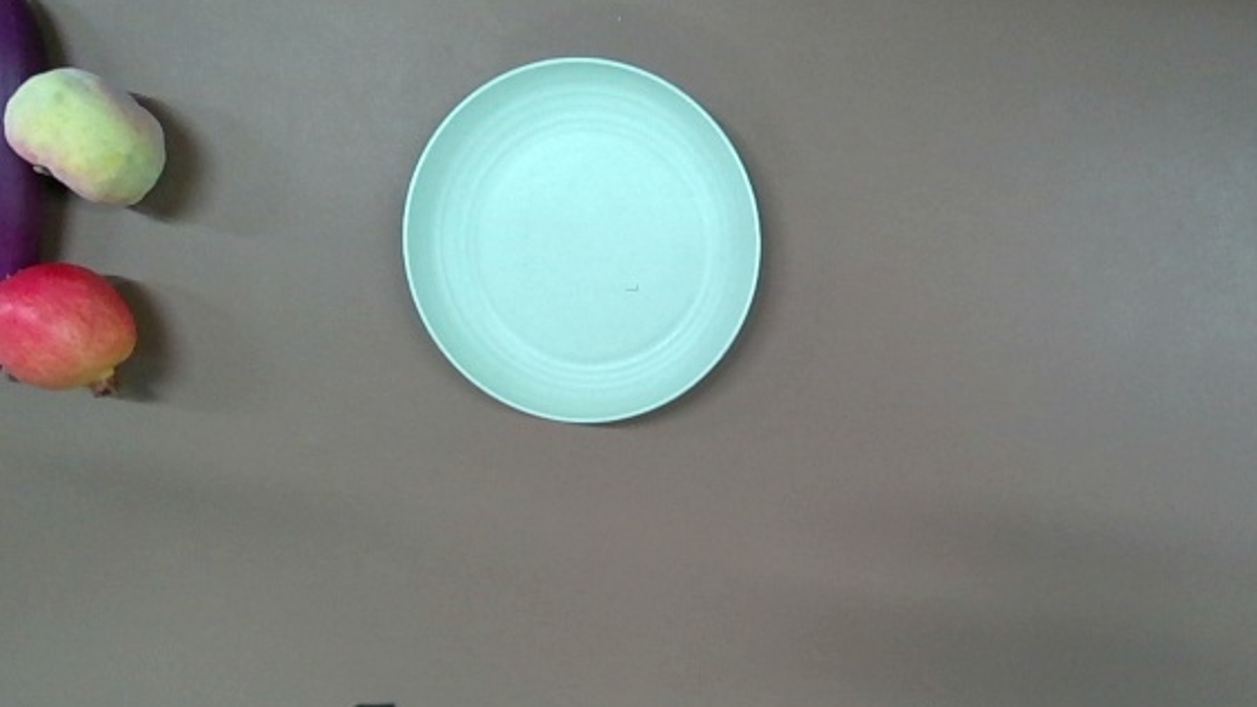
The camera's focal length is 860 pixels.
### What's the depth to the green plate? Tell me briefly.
From the lens, the green plate is about 56.1 cm away.

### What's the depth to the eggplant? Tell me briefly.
From the lens, the eggplant is about 55.1 cm away.

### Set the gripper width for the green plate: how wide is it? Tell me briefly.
The breadth of the green plate is about 22.6 cm.

